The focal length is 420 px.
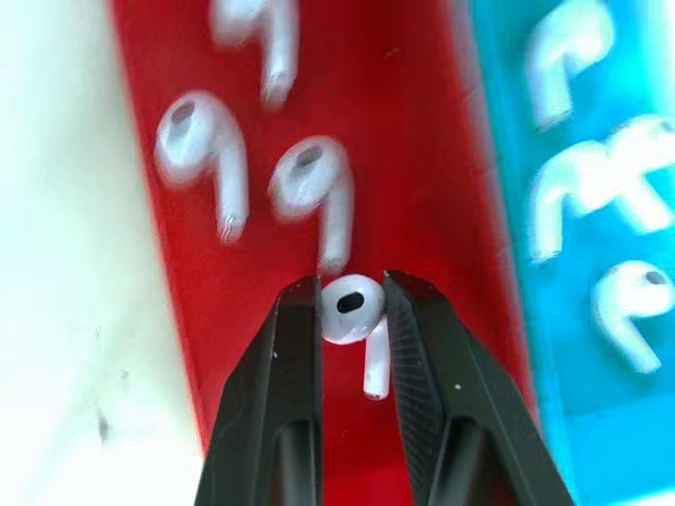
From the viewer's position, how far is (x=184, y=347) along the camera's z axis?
0.11 meters

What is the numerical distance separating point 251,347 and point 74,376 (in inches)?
2.76

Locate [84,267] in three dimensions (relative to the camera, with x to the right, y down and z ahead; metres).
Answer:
(-0.066, 0.004, 0.108)

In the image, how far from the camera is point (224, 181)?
0.341 feet

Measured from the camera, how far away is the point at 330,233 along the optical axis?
0.345 feet

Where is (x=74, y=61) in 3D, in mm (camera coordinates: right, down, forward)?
(-67, -50, 106)

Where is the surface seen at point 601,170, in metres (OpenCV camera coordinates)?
(0.075, -0.023, 0.114)

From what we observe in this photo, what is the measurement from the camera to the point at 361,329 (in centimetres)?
9.6

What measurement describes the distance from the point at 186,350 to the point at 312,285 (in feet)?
0.14

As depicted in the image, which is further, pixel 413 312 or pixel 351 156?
pixel 351 156

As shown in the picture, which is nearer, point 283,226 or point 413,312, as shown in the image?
point 413,312

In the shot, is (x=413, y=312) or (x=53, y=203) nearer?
(x=413, y=312)

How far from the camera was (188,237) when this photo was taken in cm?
10.7

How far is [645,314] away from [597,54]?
0.08m

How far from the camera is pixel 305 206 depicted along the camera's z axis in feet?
0.34

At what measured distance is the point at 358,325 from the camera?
96 mm

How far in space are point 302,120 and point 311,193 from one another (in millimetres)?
20

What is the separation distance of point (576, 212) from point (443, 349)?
0.07 metres

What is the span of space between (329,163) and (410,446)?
0.07 meters

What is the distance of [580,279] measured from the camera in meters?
0.12

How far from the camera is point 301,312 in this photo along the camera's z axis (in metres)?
0.08
